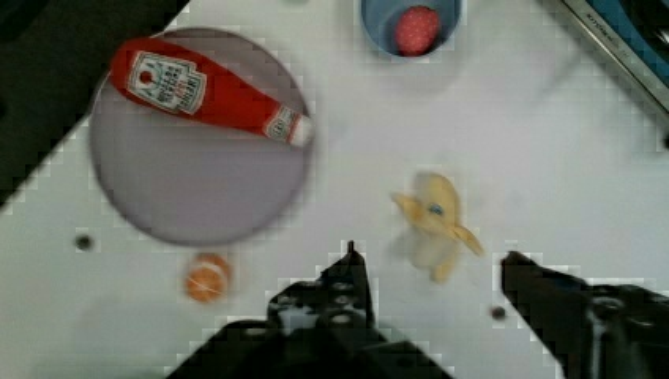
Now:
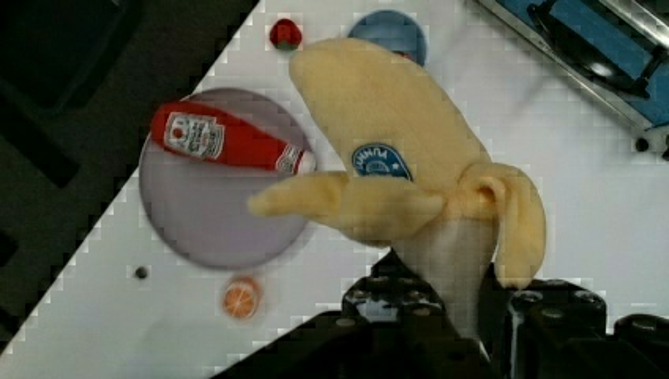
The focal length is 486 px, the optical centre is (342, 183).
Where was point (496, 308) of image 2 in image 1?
on the gripper
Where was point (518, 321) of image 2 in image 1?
on the gripper
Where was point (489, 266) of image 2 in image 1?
moved
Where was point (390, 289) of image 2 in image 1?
on the gripper
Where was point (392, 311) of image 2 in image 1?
on the gripper
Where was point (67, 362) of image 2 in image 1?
out of view
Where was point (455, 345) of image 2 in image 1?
on the gripper
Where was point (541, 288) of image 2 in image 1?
on the gripper
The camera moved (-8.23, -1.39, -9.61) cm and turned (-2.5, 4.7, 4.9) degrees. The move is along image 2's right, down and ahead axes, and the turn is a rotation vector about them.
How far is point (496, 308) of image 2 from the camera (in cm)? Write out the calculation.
Match in image 1: it moves with the camera, so can't triangulate
Depth ~ 16.0 cm
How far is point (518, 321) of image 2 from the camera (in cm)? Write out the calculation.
Match in image 1: it moves with the camera, so can't triangulate
Depth ~ 12.6 cm
